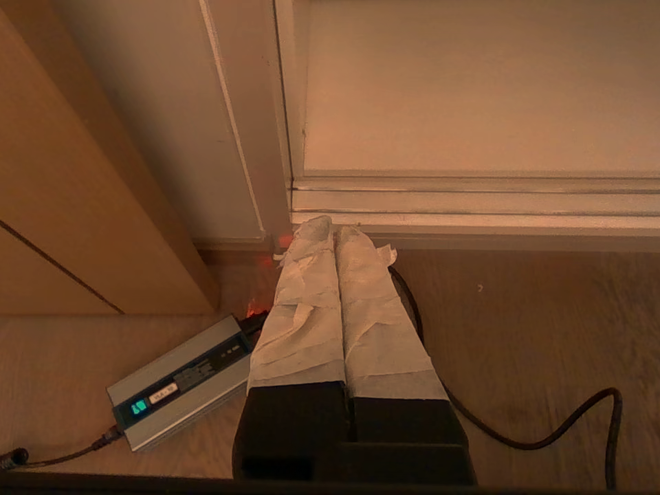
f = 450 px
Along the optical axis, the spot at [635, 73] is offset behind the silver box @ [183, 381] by 24.9 cm.
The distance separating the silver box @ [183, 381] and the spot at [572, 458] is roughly 53.0 cm.
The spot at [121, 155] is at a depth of 33.7 cm.
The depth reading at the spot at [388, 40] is 84.6 cm.
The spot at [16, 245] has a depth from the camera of 42.7 cm.
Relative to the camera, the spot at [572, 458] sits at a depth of 62.7 cm.
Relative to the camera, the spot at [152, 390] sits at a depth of 56.6 cm.
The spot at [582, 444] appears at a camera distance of 63.5 cm.
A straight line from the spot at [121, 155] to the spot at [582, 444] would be 67.7 cm long.
